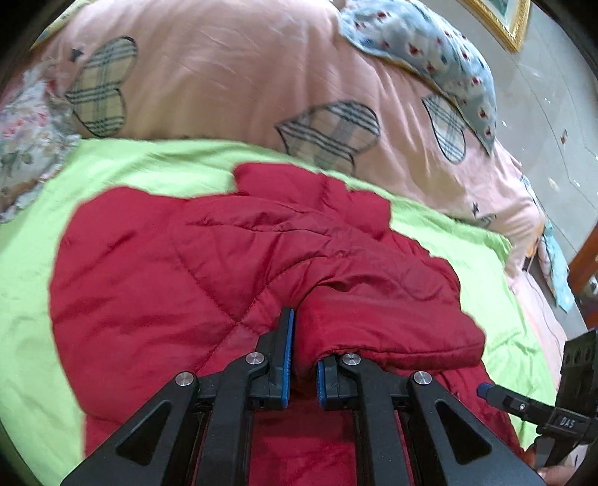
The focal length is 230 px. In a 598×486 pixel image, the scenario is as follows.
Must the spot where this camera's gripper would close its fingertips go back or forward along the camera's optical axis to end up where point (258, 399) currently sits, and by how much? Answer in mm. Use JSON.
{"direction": "back", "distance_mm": 66}

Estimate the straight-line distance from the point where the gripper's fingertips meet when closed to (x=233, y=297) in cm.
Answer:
4.5

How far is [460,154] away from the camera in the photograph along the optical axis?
352 millimetres

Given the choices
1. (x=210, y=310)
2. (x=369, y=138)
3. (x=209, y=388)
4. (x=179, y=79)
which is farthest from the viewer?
(x=369, y=138)

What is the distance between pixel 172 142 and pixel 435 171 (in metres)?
0.46

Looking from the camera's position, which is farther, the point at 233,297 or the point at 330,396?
the point at 233,297

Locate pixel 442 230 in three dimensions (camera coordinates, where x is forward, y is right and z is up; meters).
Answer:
(0.427, 0.303, 0.041)

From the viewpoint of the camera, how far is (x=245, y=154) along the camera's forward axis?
34.8cm

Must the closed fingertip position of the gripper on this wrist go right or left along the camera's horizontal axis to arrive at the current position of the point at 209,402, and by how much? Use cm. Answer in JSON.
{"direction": "left", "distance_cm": 2.9}

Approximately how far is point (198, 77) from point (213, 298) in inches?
13.29

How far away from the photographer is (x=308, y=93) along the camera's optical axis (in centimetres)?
34.0

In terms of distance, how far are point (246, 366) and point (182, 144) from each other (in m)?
0.35

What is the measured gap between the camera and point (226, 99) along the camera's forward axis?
30.5 centimetres

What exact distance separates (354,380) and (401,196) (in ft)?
1.32

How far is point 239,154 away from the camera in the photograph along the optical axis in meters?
0.34

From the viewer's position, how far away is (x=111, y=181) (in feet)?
0.78

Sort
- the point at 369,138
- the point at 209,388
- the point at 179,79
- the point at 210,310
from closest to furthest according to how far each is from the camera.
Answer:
the point at 209,388 → the point at 210,310 → the point at 179,79 → the point at 369,138

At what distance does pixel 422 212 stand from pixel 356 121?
0.21 m

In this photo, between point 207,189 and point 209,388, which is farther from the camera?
point 207,189

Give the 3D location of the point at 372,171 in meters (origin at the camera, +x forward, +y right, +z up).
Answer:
(0.390, 0.132, 0.141)

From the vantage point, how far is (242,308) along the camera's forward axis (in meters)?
0.14

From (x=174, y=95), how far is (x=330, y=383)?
41.4 cm

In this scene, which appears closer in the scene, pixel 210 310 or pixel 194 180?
pixel 210 310

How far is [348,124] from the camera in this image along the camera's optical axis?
0.36 metres

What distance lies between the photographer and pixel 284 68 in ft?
0.96

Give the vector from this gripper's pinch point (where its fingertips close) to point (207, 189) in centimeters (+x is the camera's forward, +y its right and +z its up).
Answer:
(16.3, -12.5, 11.6)

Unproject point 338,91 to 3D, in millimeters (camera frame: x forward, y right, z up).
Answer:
(332, 68, 273)
